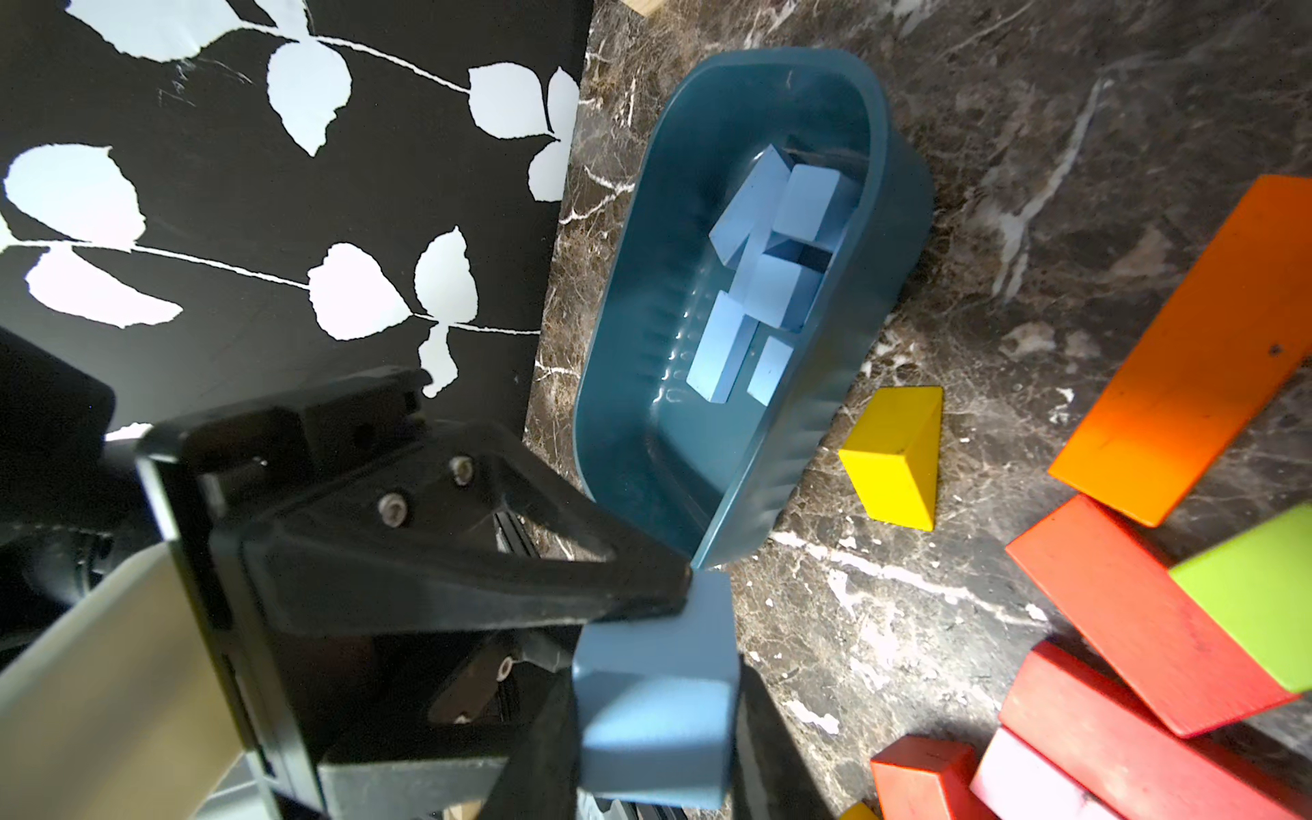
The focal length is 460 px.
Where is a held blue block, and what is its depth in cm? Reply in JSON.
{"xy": [654, 694], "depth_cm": 8.1}
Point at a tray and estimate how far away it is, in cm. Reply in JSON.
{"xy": [801, 441], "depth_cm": 21.8}
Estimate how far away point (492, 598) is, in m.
0.087
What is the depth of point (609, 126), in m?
0.453
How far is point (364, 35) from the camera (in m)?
0.453
